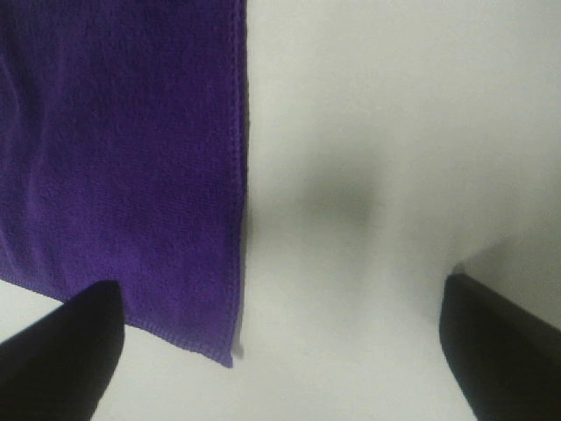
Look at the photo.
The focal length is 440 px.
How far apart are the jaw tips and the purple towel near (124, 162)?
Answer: 83 millimeters
